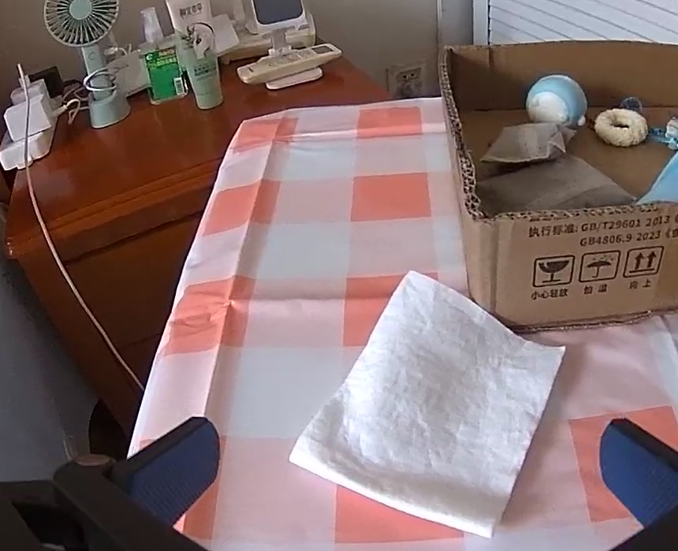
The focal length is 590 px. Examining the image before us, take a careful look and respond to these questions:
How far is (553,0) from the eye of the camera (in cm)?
79.8

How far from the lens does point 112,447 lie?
758 millimetres

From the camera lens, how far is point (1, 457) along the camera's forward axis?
42.7cm

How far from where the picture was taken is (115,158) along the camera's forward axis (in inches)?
25.52

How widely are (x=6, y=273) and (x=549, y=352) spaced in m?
0.57

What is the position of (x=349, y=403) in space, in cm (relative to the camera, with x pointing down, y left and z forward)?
(6.0, -0.4, 27.1)

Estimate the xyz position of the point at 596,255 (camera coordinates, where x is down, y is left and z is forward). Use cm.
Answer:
(-1.0, -12.3, 26.3)

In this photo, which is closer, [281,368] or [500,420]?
[500,420]

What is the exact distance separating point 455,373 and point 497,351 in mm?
26

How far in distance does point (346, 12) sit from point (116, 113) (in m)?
0.46

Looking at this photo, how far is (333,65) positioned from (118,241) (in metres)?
0.36

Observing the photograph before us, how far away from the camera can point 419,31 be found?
3.404 ft

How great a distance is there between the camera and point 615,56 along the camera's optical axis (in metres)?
0.43

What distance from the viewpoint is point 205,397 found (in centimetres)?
29.6

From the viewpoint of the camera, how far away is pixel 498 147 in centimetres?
36.3

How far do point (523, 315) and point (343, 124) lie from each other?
273 mm

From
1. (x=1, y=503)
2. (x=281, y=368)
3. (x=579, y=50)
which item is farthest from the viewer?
(x=579, y=50)

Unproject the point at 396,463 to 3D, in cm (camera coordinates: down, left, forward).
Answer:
(8.0, -2.4, 24.3)

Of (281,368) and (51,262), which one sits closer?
(281,368)

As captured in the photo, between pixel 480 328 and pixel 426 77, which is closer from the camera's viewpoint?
pixel 480 328

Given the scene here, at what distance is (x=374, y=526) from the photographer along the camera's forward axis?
0.772ft

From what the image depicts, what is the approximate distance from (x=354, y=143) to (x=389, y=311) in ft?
0.72

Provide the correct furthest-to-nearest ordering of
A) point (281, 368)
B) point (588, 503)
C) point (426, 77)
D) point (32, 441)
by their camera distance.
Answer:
point (426, 77) > point (32, 441) > point (281, 368) > point (588, 503)
